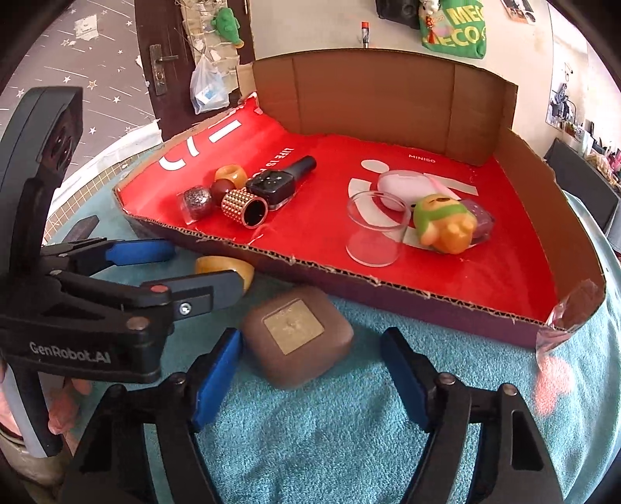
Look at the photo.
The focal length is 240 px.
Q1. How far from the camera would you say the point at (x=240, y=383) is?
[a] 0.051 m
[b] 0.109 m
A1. [b]

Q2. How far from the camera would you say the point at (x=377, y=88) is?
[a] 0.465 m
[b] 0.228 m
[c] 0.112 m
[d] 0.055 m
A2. [b]

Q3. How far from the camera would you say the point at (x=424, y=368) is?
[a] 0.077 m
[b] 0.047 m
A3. [a]

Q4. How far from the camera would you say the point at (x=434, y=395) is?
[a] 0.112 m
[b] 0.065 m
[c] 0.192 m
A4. [b]

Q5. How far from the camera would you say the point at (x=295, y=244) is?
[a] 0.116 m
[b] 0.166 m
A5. [b]

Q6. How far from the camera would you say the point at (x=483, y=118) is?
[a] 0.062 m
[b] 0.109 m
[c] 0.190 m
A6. [c]

